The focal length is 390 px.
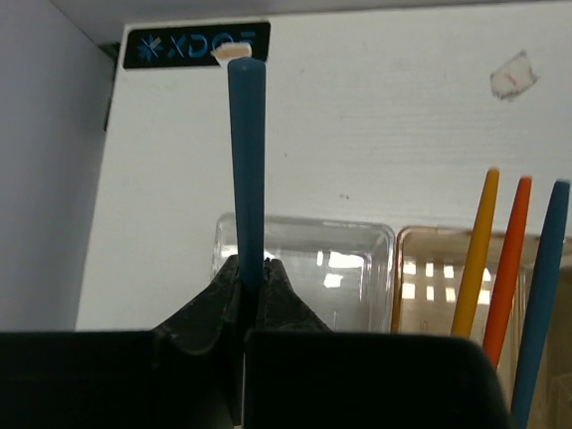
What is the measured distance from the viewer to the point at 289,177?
249mm

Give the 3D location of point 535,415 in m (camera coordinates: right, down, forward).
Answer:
(0.121, 0.097, 0.190)

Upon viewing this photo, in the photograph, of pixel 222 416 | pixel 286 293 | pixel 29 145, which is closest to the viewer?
pixel 222 416

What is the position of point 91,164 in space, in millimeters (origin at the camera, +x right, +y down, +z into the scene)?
(-158, -40, 311)

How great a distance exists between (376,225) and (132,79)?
0.667ft

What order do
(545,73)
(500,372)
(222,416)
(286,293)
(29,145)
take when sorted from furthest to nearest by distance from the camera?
(29,145) → (545,73) → (500,372) → (286,293) → (222,416)

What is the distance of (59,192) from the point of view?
284mm

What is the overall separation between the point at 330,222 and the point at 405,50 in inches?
4.80

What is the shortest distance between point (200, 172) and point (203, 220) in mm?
33

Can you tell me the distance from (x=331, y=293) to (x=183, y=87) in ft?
0.573

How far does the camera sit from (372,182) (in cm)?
24.0

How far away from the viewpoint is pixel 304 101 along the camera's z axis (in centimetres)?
25.8

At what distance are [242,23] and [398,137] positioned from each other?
13.8 cm

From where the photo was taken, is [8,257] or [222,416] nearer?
[222,416]

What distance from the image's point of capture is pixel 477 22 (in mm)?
251

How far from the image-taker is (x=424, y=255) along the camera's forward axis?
0.218 m

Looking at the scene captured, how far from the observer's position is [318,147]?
0.250 meters

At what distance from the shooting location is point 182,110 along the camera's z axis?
10.69 inches

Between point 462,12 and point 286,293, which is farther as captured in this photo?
point 462,12

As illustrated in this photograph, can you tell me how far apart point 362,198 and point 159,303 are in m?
0.144

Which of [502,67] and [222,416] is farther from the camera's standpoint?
[502,67]

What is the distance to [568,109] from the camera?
0.231 m

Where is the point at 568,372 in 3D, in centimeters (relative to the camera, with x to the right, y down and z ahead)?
(12.7, 7.1, 17.7)
